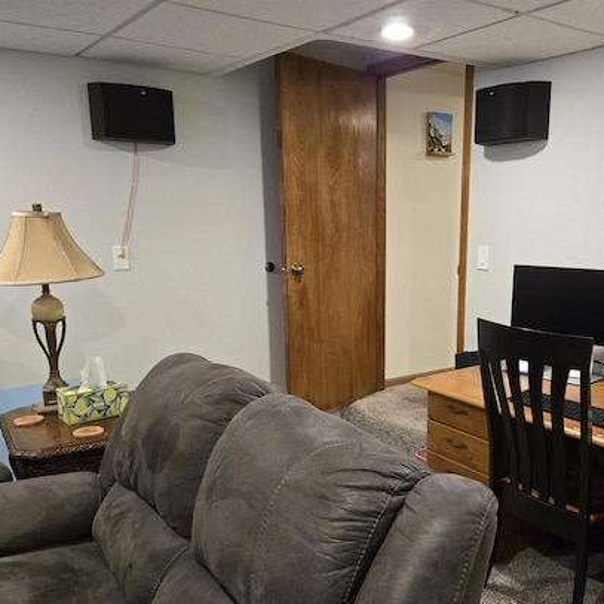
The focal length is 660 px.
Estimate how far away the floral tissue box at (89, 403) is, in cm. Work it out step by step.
Edge pixels: (57, 408), (129, 398)
True size ≈ 27.9 cm
Size in pixels = √((129 - 57)² + (408 - 398)²) = 73 px
Distance from the camera = focal length · true size / size in pixels = 660 · 27.9 / 73 = 252.2 cm
